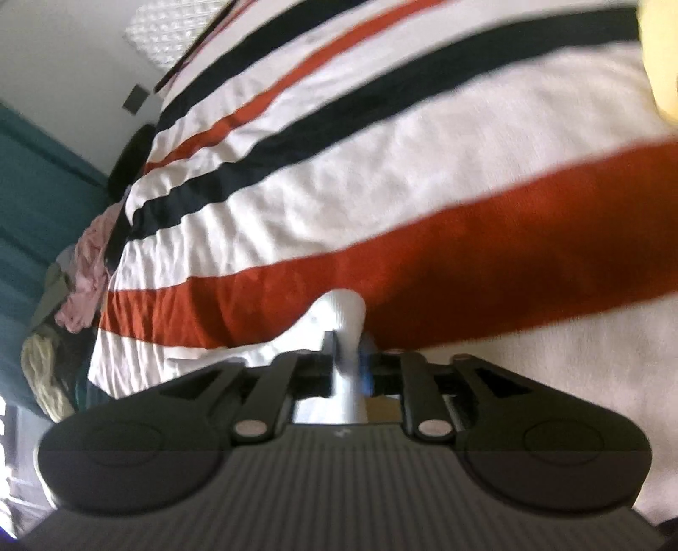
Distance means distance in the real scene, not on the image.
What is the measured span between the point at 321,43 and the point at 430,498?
0.559m

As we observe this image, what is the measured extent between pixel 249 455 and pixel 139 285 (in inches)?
20.79

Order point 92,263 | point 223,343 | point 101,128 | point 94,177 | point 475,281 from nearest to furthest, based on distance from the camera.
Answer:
point 475,281 < point 223,343 < point 92,263 < point 101,128 < point 94,177

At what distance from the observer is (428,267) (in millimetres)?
182

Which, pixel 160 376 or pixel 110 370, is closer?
pixel 160 376

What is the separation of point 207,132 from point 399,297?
598mm

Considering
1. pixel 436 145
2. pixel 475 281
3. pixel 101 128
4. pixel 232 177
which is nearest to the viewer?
pixel 475 281

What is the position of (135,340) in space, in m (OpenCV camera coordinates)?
(-0.327, 0.119, 0.404)

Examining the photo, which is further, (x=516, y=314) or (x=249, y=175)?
(x=249, y=175)

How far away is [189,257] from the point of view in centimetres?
36.8

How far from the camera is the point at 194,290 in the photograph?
1.076ft

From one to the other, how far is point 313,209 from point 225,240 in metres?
0.133

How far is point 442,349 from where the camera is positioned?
0.158 meters

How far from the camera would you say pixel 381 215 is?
0.222m

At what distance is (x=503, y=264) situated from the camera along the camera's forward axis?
0.494 feet

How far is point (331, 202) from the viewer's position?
0.258 m

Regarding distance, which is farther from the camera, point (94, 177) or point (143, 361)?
point (94, 177)

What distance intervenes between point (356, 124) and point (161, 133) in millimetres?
727

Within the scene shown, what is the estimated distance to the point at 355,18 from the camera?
398 millimetres

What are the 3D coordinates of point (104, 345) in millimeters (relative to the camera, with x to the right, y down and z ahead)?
(-457, 154, 455)

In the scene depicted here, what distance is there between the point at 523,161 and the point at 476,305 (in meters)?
0.091

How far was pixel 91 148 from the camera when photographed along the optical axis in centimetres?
129.4

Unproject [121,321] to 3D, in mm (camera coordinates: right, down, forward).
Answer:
(-395, 102, 449)
